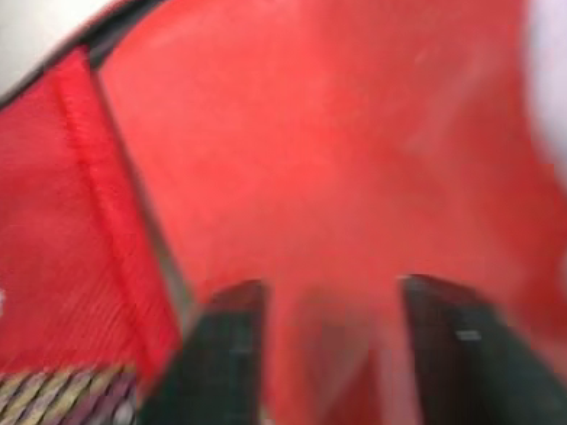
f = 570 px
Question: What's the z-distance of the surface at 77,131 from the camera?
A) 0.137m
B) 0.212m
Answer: A

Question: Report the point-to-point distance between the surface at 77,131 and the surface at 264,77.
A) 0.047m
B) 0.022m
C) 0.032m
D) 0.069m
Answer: A

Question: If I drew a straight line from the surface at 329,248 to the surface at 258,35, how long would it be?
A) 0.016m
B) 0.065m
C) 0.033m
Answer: B

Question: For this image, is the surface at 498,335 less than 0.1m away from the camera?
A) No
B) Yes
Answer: B

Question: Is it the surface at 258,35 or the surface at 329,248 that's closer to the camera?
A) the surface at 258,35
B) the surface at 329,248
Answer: B

